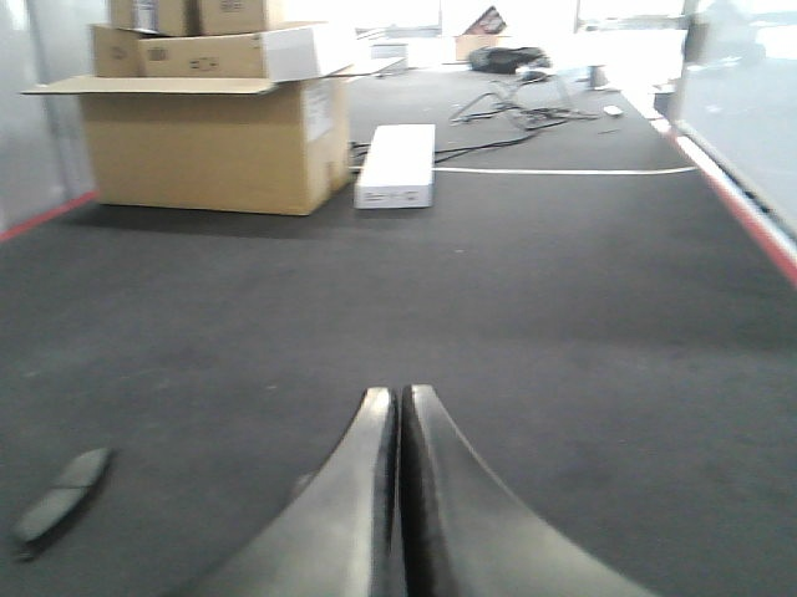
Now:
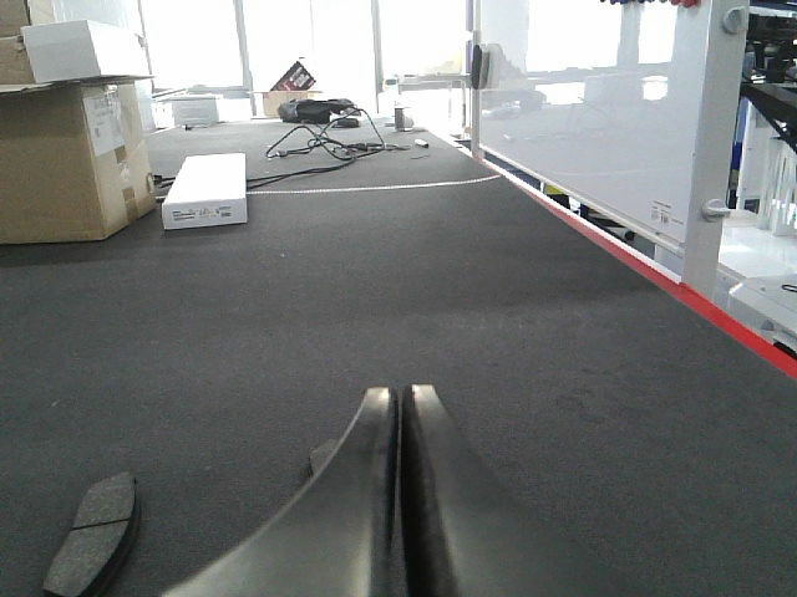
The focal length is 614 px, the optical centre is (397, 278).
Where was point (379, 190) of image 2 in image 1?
[560, 176]
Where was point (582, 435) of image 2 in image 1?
[722, 513]
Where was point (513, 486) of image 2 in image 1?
[645, 551]
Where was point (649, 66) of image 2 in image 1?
out of view
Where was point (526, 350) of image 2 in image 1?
[684, 403]
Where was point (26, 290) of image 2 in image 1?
[249, 264]
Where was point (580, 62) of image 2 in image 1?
out of view
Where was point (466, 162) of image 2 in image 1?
[658, 143]
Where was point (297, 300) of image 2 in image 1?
[468, 307]
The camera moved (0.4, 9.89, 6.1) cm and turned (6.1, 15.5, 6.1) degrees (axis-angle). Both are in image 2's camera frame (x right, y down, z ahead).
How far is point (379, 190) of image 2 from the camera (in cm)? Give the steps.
Match in image 1: (560, 176)
Lens distortion: small
Without the rotation = (560, 176) rotated by (-6.1, -15.5, -6.1) degrees = (382, 237)
Shift in y = 237 - 190 = 47 px
Pixels from centre = 237 - 278 = -41 px
Depth = (focal length * move down - pixels from centre * move ahead) / shift = (614 * 9.89 - (-41) * 6.1) / 47 = (6072.46 - (-250.1)) / 47 = 6322.56 / 47 = 134.5 cm
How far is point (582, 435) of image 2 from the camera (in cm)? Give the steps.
Match in image 1: (722, 513)
Lens distortion: small
Without the rotation = (722, 513) rotated by (-6.1, -15.5, -6.1) degrees = (565, 537)
Shift in y = 537 - 435 = 102 px
Pixels from centre = 537 - 278 = 259 px
Depth = (focal length * move down - pixels from centre * move ahead) / shift = (614 * 9.89 - 259 * 6.1) / 102 = (6072.46 - 1579.9) / 102 = 4492.56 / 102 = 44.0 cm
